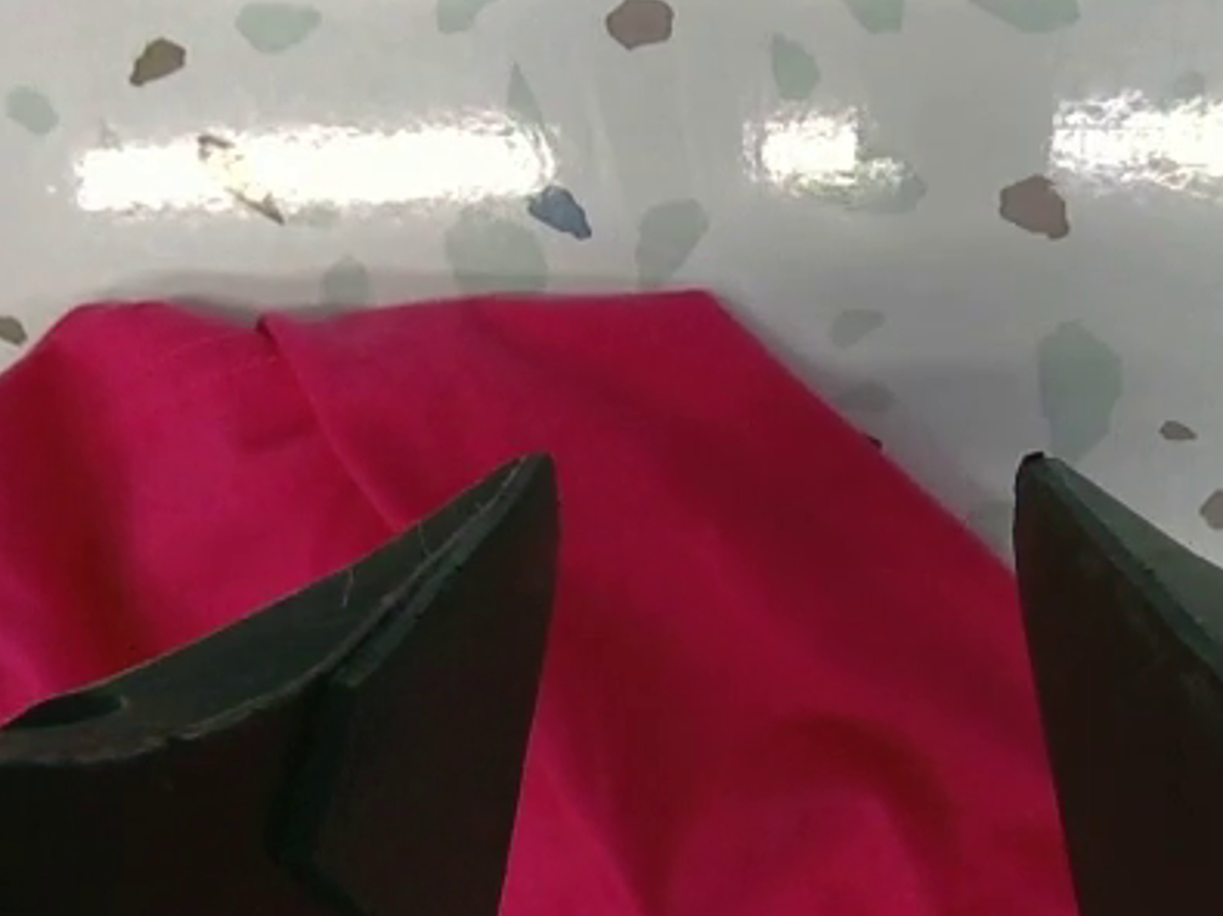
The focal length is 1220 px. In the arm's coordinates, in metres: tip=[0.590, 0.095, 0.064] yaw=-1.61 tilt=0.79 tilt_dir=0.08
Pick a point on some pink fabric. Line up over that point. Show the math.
Pink fabric: pixel (791, 849)
Going straight down, the gripper lands at: (814, 433)
Gap right in the image ~ -0.003 m
Gap up in the image ~ -0.066 m
Image right, in the arm's axes = (cos(yaw), sin(yaw)) = (cos(-1.61), sin(-1.61)) = (-0.039, -0.999)
Image up, in the arm's axes = (-sin(yaw), cos(yaw)) = (0.999, -0.039)
Move = gap right * image right + gap up * image up = -0.003 * (-0.039, -0.999) + (-0.066) * (0.999, -0.039) = (-0.066, 0.006) m
New position = tip + move = (0.590, 0.095) + (-0.066, 0.006) = (0.524, 0.101) m
Distance to move = sqrt((-0.066)**2 + 0.006**2) = 0.066 m
Already lined up (within 0.02 m)? 0.066 >= 0.02, so no
